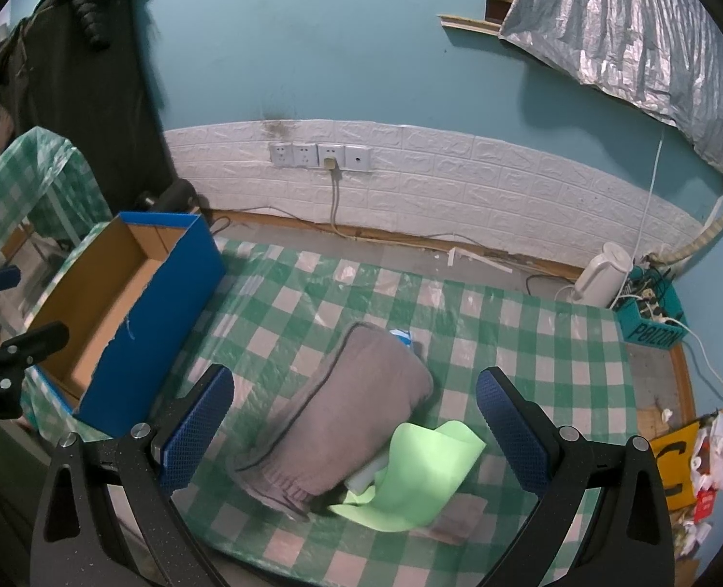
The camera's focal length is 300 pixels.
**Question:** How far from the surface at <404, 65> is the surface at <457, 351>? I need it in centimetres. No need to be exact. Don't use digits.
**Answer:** Sixty-eight centimetres

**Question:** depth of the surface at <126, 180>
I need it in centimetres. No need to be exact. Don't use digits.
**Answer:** Seventy-seven centimetres

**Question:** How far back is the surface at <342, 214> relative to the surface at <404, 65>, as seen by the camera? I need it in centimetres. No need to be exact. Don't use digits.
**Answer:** Forty-three centimetres

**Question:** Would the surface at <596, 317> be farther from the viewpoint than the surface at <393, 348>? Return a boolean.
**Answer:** True

